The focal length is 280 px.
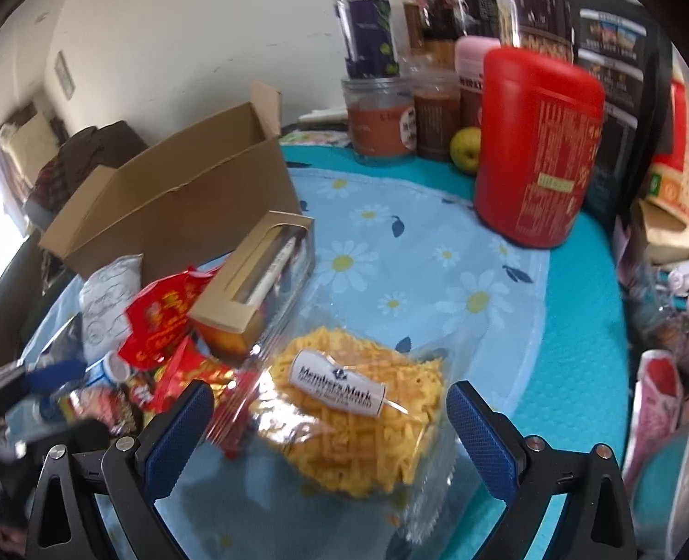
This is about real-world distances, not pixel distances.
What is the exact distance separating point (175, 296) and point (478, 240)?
0.723ft

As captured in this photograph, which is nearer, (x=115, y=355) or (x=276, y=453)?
(x=276, y=453)

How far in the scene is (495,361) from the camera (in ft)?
0.430

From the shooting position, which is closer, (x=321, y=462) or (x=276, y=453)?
(x=321, y=462)

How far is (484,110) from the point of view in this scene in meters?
0.171

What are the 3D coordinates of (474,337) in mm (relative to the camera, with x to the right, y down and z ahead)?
(75, 32, 148)

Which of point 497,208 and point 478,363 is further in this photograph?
point 497,208

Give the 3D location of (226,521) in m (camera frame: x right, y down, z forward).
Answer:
(-0.063, 0.130, 0.101)

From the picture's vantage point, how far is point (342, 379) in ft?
0.366

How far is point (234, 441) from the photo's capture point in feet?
0.390

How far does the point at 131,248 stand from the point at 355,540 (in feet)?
0.872

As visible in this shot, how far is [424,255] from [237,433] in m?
0.174

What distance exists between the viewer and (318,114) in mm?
456

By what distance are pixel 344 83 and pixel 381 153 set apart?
95mm

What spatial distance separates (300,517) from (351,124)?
36.2cm

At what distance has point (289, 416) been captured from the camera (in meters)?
0.115

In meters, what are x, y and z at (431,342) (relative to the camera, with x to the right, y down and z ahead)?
(0.052, 0.037, 0.160)

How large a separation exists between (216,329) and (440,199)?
0.223 m

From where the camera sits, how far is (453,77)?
0.830ft

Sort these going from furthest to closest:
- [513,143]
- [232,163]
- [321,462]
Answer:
[232,163]
[513,143]
[321,462]

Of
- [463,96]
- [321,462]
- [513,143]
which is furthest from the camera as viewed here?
[463,96]

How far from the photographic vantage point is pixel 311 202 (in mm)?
282

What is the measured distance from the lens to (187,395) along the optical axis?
0.279 ft
